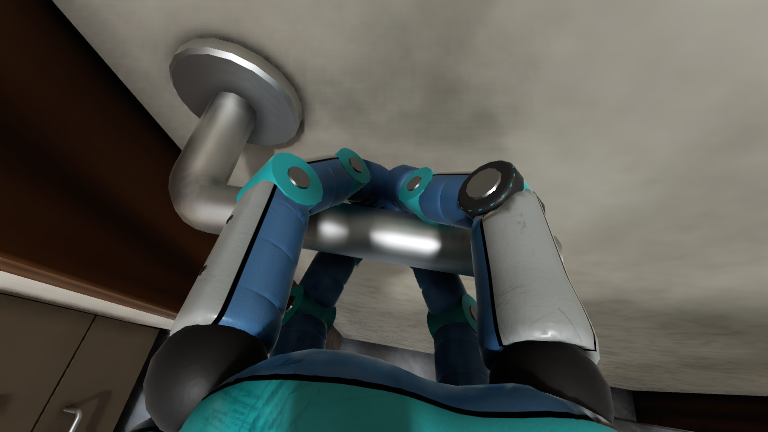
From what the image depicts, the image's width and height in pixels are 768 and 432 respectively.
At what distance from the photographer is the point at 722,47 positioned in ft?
0.30

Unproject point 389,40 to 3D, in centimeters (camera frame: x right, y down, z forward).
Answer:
(0.2, -5.7, 10.5)

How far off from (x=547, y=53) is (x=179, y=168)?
0.13 m

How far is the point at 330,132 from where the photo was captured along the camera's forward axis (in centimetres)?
15.1

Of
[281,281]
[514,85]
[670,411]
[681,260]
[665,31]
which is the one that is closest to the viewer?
[281,281]

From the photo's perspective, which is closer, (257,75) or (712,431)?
(257,75)

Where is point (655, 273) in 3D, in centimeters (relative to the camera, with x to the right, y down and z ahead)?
(19.1, 4.0, 22.7)

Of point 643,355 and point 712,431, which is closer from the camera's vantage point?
point 643,355

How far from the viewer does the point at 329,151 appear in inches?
6.47

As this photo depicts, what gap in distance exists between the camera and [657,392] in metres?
0.88

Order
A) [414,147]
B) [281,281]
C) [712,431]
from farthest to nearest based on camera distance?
[712,431] > [414,147] > [281,281]

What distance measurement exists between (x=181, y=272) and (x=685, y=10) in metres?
0.26

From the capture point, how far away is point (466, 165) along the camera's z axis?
156 millimetres

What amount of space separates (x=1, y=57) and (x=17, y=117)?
0.062 ft

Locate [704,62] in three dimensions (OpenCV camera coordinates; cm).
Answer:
(9.4, -4.5, 9.5)

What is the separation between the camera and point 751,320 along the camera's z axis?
0.908 feet

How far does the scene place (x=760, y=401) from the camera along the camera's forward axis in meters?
0.64

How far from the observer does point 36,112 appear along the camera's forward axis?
118mm

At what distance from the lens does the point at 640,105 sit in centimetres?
11.1

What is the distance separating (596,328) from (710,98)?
366 millimetres

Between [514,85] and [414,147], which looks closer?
[514,85]

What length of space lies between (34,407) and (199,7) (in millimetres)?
934

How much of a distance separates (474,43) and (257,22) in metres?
0.07
